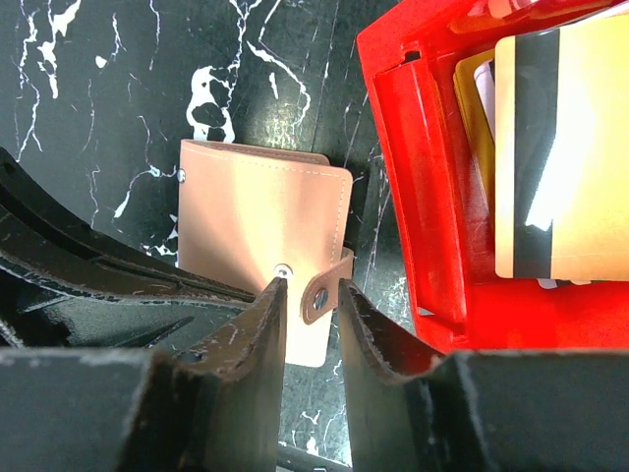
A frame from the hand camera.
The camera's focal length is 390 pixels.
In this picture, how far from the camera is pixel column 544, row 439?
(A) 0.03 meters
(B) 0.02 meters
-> A
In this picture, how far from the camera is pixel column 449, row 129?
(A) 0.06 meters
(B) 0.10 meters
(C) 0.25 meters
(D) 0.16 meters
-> D
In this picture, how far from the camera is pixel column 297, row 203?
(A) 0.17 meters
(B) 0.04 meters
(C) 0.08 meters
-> A
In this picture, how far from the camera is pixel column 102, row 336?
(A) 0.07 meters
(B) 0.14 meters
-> B
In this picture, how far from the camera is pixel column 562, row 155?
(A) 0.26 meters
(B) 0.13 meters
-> B
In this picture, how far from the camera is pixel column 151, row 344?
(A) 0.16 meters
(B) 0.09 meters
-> A
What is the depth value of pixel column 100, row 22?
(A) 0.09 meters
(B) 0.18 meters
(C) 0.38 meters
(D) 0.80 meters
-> B
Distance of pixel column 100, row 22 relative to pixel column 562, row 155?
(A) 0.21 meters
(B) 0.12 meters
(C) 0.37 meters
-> A
